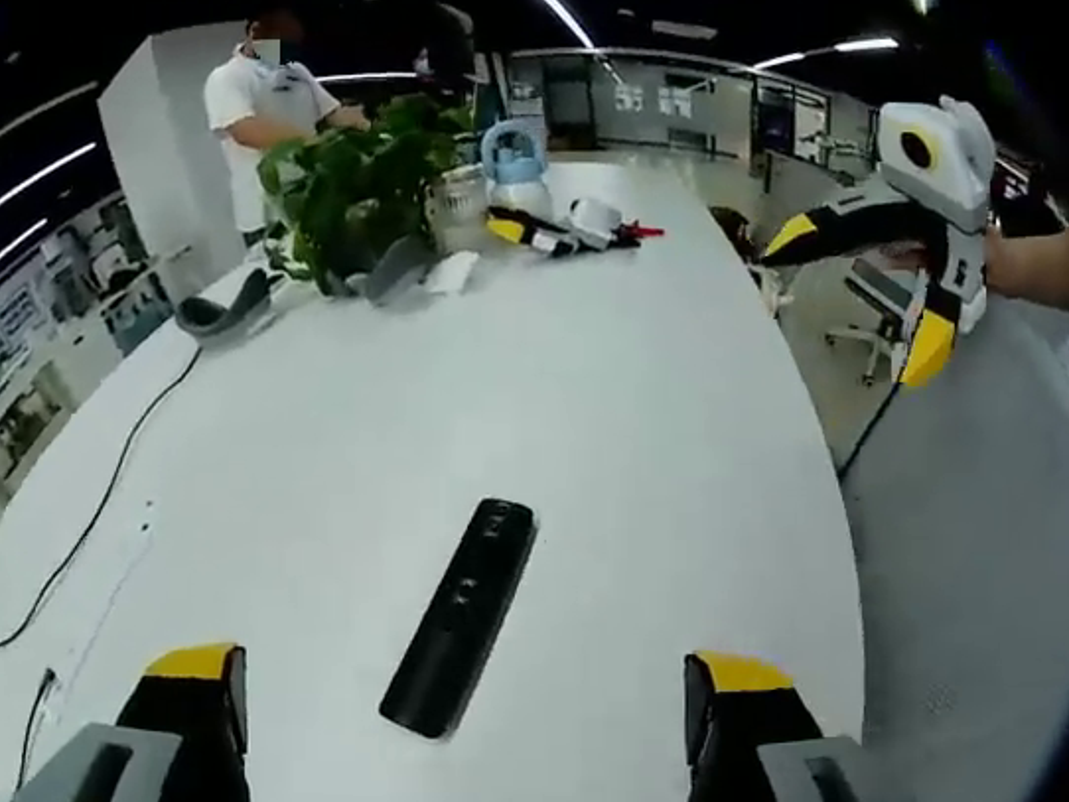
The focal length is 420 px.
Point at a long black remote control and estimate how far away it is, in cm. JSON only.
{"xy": [446, 655], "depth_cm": 20.0}
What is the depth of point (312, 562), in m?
0.267
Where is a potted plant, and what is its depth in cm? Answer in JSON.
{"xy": [346, 188], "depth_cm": 47.2}
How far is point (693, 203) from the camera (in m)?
0.749
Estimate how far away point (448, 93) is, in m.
1.509
